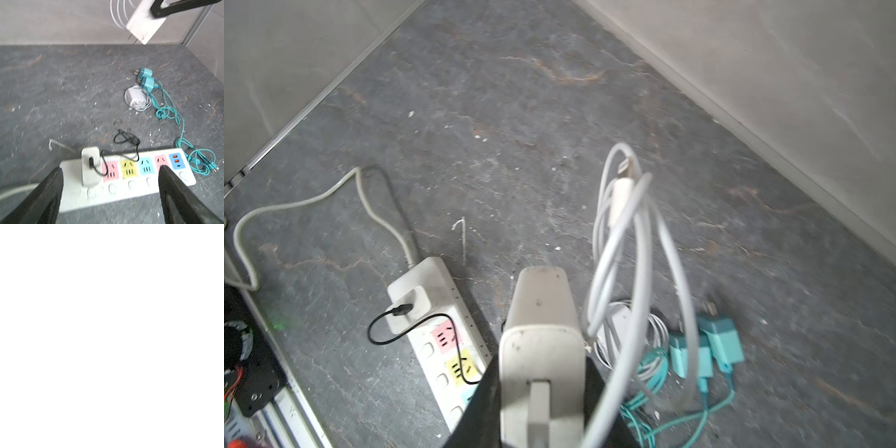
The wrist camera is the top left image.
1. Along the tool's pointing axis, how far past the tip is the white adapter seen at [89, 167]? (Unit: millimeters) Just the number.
93
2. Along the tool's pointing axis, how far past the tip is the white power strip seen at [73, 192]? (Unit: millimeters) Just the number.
89
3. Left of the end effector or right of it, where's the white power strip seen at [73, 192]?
left
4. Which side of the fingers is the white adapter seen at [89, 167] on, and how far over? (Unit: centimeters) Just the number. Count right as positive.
-3.5
